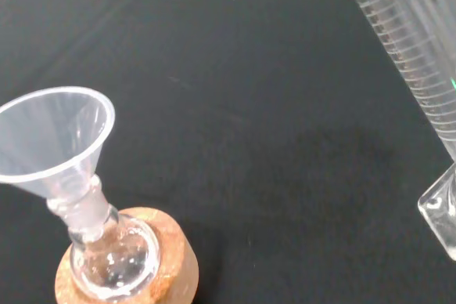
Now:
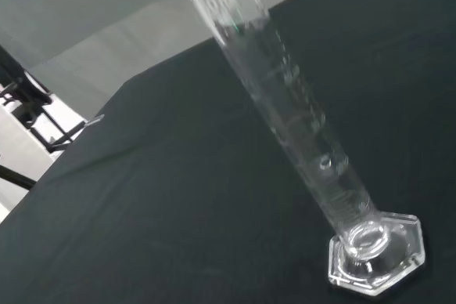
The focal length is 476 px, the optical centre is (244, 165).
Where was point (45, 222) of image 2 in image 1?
[41, 22]
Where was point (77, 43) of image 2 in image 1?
out of view
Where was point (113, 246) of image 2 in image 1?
[126, 68]
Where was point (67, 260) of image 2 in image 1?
[72, 67]
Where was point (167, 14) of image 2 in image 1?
out of view
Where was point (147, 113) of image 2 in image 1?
out of view
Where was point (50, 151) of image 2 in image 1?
out of view
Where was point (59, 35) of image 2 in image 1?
out of view
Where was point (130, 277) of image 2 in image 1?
[146, 102]
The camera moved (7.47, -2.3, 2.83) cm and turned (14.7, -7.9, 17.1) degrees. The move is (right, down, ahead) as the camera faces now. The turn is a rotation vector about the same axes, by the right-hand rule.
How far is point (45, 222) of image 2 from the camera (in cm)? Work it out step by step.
Same point in image 1: (41, 22)
Lens distortion: small
Corrected for the turn = (41, 22) rotated by (-14.7, 7.9, -17.1) degrees = (106, 201)
Shift in x = 106 - 45 = 61 px
Pixels from centre = 106 - 244 = -138 px
Depth = (focal length * move right - pixels from centre * move ahead) / shift = (476 * 7.47 - (-138) * 2.83) / 61 = (3555.72 - (-390.54)) / 61 = 3946.26 / 61 = 64.7 cm
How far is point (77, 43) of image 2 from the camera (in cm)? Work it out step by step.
Same point in image 1: out of view, so can't triangulate
Depth by eye ≈ 204.3 cm
